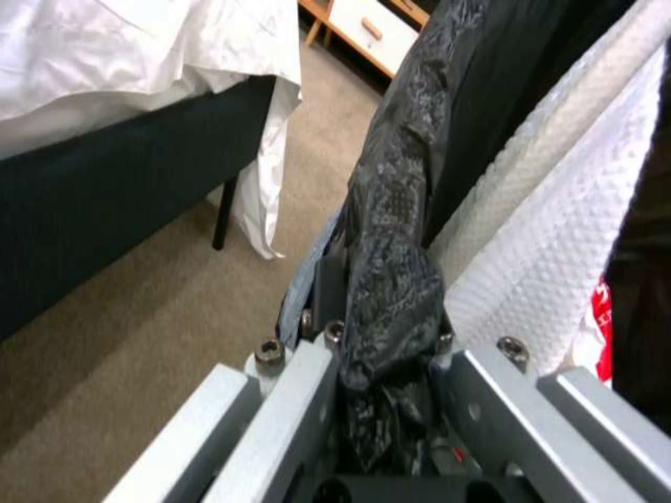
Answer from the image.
Compared to point (71,249), how much farther from the lens is point (330,206)? Don't use digits.

seventy-three centimetres

Estimate the camera's range to point (154,227). Don't use digits.

fifty-one centimetres

Distance from camera: which is greater, point (117,385) or point (189,265)?

point (189,265)

